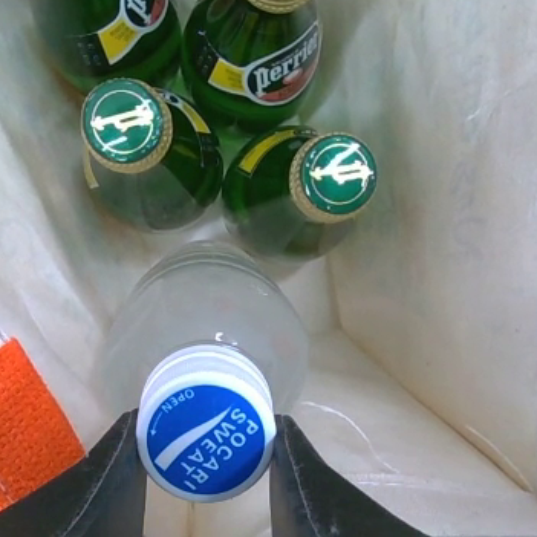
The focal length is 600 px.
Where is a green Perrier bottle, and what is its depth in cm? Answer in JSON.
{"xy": [251, 45], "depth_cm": 22.7}
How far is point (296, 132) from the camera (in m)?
0.254
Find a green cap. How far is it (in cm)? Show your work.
Pixel: (126, 115)
Edges: (127, 78), (127, 172)
Apparent size = 172 - 78 = 94 px
Real size: about 2.7 cm
Depth = focal length * real size / apparent size = 600 * 2.7 / 94 = 17.2 cm
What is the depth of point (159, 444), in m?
0.123
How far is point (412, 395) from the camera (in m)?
0.260
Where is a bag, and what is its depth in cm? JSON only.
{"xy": [510, 98], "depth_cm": 17.6}
